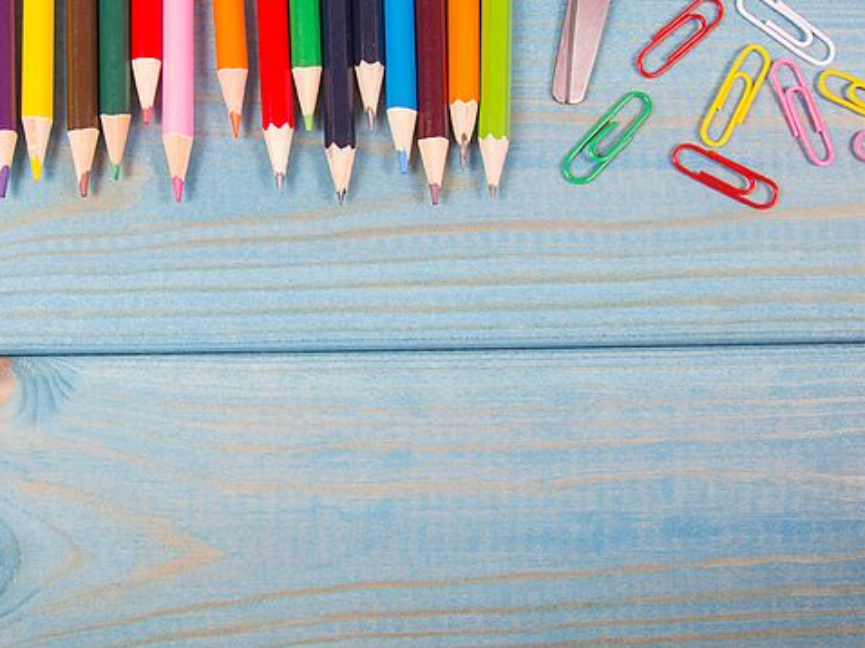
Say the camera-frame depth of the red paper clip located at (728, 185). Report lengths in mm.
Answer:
about 423 millimeters
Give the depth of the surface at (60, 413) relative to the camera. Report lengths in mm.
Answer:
about 416 millimeters
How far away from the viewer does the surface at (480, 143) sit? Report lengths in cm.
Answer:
about 41.9 centimeters
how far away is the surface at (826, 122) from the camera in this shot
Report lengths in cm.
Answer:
about 42.8 centimeters
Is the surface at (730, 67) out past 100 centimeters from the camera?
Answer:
no
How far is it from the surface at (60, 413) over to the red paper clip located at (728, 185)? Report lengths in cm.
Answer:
about 16.1 centimeters
